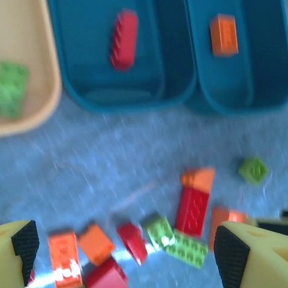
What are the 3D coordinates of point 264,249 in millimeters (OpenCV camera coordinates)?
(34, 30, 70)

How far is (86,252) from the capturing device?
274mm

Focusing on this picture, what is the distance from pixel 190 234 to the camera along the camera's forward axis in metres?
0.329

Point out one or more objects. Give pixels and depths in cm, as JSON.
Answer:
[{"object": "orange lego", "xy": [224, 34], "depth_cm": 36.4}, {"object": "red lego", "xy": [124, 38], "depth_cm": 29.3}]

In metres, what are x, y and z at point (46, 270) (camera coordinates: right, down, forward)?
(-0.118, 0.154, 0.275)

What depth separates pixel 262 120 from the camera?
417mm

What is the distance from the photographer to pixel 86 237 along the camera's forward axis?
281 millimetres

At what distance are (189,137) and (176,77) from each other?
9.5 centimetres

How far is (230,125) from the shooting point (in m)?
0.391

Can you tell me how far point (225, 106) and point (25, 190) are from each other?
12.39 inches

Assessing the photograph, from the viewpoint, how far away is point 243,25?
40.5cm

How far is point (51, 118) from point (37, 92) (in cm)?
3.5

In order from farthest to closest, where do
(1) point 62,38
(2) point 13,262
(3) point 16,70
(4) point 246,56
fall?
(4) point 246,56
(1) point 62,38
(3) point 16,70
(2) point 13,262

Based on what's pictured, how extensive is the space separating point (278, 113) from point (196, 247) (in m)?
0.272

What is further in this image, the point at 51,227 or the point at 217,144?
the point at 217,144

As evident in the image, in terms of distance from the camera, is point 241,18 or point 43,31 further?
point 241,18

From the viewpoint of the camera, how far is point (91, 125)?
306 mm

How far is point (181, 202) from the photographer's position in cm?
34.3
